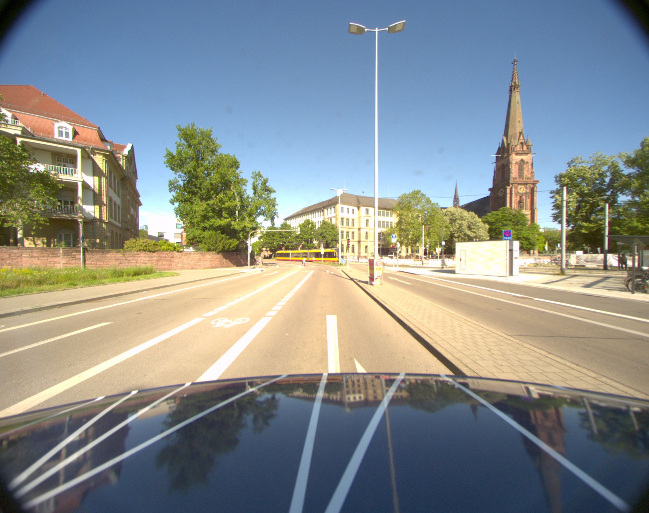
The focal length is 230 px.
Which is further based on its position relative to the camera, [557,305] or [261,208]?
[261,208]

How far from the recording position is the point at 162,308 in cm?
808

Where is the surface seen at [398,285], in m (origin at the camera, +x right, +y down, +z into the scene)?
(4.11, 1.48, 12.86)

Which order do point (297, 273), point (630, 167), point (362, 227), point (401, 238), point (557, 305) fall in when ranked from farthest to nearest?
point (362, 227) → point (401, 238) → point (630, 167) → point (297, 273) → point (557, 305)

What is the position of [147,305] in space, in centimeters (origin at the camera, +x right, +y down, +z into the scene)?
(-683, 177, 874)

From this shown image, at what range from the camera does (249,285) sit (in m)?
14.3

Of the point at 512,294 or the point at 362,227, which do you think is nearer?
the point at 512,294

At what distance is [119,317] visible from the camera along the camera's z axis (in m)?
6.92

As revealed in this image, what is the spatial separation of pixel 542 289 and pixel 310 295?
11639 millimetres

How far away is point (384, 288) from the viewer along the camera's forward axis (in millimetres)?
10579

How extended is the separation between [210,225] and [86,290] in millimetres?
22630

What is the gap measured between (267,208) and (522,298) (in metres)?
32.0

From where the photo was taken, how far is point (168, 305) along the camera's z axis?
8.50 m

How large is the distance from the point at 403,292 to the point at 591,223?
50.2 meters

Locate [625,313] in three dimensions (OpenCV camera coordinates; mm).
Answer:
(8958, 1636, 6805)

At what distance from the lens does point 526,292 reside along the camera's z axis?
10.7 metres

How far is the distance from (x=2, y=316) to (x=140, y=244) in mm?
18950

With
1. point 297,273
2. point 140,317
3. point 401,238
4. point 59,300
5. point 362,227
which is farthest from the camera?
point 362,227

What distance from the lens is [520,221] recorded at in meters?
75.8

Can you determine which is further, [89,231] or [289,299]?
[89,231]

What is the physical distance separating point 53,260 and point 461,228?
254ft

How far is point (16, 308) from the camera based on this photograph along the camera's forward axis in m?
7.73

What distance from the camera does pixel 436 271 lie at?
77.1 feet
